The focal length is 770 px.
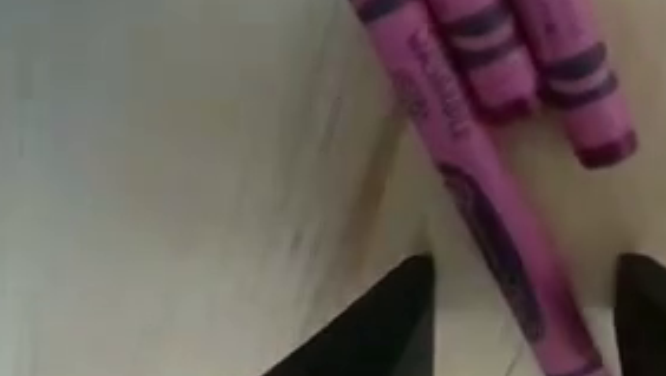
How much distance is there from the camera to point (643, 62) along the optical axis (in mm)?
94

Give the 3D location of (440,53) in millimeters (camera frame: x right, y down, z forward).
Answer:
(13, -16, 92)

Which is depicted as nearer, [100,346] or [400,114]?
[400,114]

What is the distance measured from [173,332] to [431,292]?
0.04 m

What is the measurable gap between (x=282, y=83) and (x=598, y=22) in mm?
42

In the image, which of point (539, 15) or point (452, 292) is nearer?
point (539, 15)

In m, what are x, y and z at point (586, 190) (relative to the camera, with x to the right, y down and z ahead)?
(0.035, 0.000, 0.101)

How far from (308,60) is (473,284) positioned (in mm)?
39

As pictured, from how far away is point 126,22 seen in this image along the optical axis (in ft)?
0.34

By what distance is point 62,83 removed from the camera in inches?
4.21

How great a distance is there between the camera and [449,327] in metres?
0.11

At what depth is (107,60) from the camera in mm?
105

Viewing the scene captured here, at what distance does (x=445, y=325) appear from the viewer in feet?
0.37

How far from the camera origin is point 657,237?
4.01 inches

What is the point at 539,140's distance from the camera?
0.10 metres

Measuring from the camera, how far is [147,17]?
4.01 inches

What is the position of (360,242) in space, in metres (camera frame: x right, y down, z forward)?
(0.004, 0.008, 0.109)

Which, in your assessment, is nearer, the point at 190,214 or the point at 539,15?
the point at 539,15

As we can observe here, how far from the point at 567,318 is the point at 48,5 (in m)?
0.08

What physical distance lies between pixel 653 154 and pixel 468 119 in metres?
0.03

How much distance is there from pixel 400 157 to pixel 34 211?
0.170 feet
